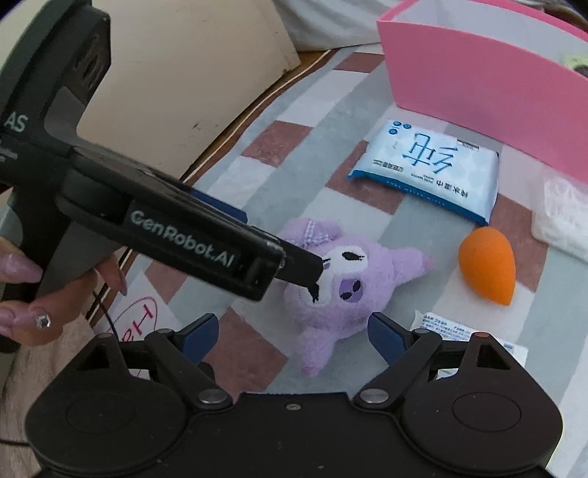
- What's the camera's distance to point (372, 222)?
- ~8 inches.
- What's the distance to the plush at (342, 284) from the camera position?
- ~6 inches.
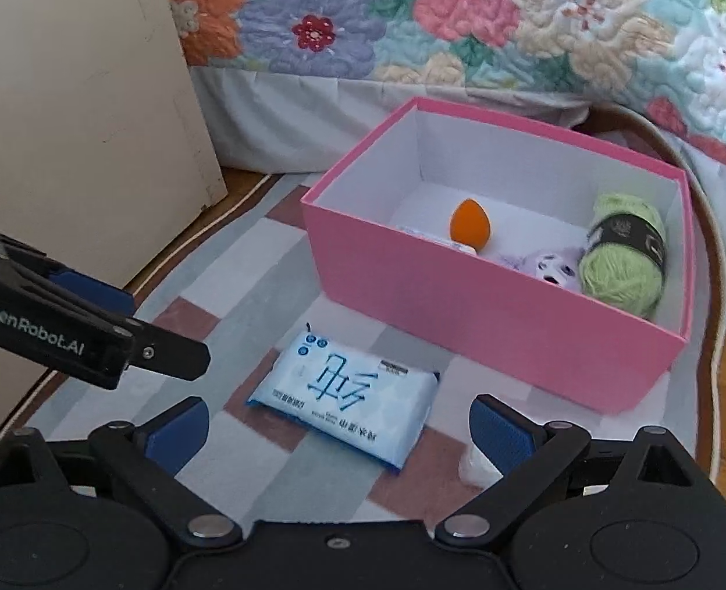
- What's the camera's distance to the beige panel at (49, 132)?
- ~11 inches.
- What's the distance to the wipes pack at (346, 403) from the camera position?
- ~12 inches.
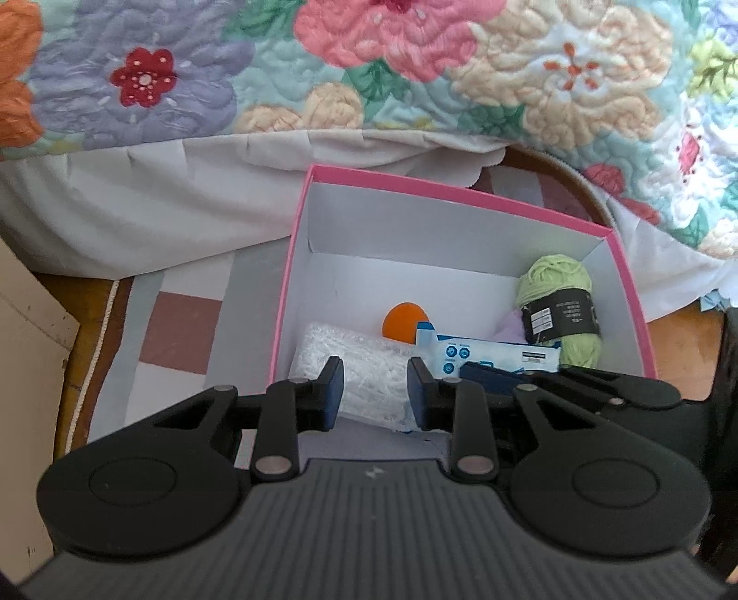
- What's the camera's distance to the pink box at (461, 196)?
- ~10 inches.
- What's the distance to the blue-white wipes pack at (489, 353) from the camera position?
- ~9 inches.
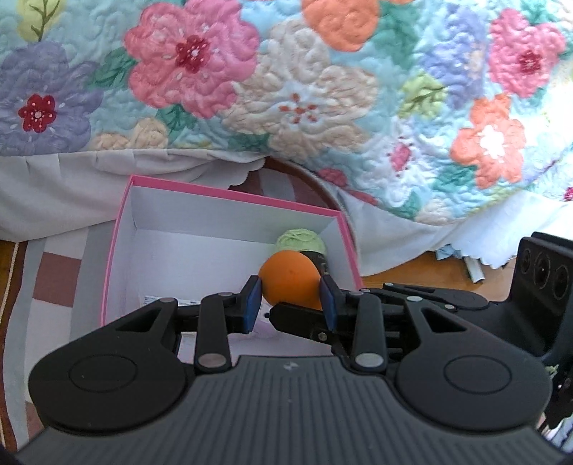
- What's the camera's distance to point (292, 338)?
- ~13 inches.
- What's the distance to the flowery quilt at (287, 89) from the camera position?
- ~9 inches.
